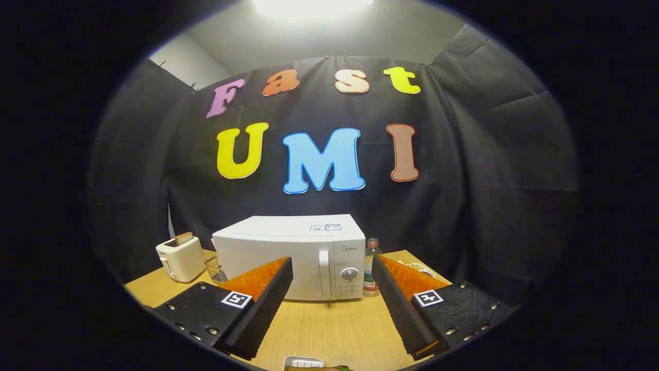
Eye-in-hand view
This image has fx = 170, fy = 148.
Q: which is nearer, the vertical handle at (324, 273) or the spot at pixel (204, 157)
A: the vertical handle at (324, 273)
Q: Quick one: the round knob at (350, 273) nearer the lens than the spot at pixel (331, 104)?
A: yep
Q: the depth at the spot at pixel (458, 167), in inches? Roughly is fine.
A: around 25 inches
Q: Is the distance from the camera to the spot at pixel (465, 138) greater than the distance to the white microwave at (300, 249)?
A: yep
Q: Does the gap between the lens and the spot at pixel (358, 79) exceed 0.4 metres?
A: yep
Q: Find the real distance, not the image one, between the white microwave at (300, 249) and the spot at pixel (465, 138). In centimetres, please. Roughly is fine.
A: around 85 centimetres
